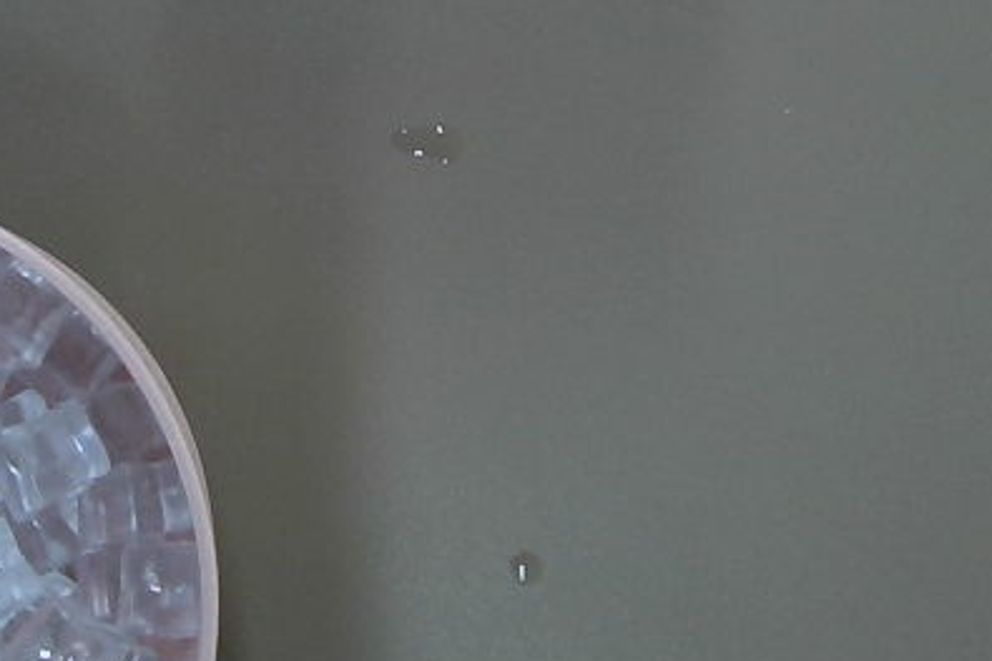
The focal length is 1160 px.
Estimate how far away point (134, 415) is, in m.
0.314
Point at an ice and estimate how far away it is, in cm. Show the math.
Position in the image: (53, 451)
Edges: (10, 475), (97, 435)
Span in the image = sqrt((97 - 10)^2 + (475 - 435)^2) = 96 px
Real span ≈ 2.5 cm
Depth = focal length * real span / span in the image = 1160 * 2.5 / 96 = 30.2 cm
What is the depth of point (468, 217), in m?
0.363
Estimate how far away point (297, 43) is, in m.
0.367
